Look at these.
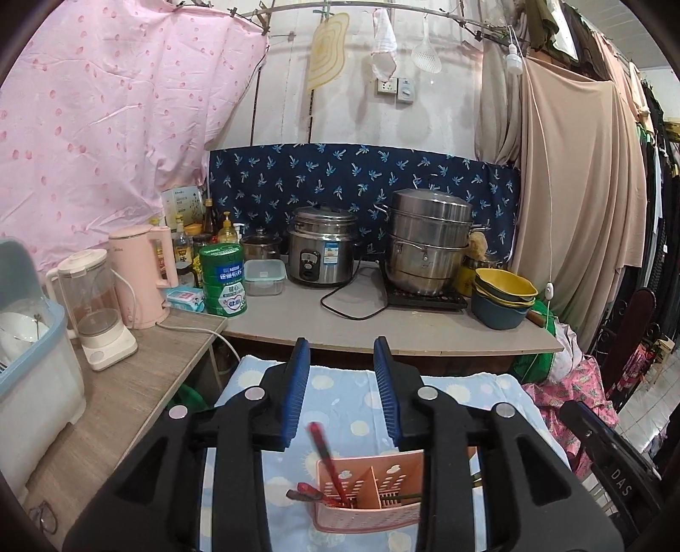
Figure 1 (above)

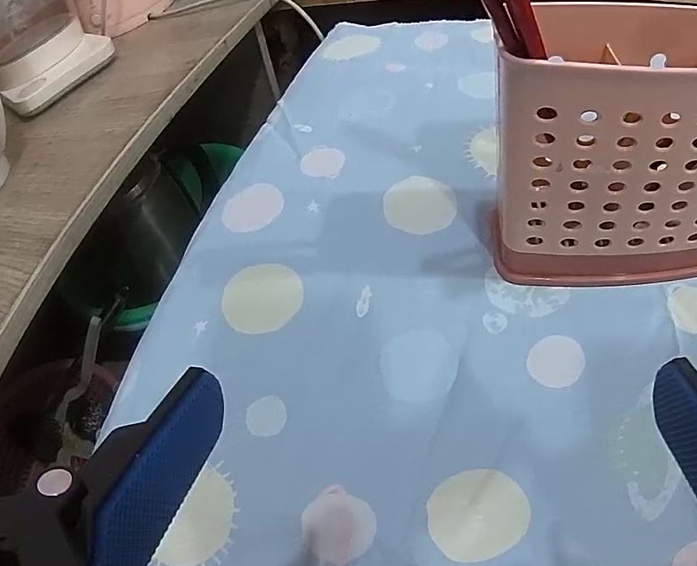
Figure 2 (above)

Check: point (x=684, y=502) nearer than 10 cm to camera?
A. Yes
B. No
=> B
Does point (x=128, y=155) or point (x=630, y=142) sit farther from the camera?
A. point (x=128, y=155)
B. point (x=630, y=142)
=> A
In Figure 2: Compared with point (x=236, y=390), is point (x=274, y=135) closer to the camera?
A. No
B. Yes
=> A
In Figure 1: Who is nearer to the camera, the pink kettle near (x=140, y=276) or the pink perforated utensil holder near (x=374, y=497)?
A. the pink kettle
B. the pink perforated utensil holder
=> B
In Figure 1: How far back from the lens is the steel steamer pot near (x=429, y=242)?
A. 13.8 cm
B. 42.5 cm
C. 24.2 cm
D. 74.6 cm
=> D
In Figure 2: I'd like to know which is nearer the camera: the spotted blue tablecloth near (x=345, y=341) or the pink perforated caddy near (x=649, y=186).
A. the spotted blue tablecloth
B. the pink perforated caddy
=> B
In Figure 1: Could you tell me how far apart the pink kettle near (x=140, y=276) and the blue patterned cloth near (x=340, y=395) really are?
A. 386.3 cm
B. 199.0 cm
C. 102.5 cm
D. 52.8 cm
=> D
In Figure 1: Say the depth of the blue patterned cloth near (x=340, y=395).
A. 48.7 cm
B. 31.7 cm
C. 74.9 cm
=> A
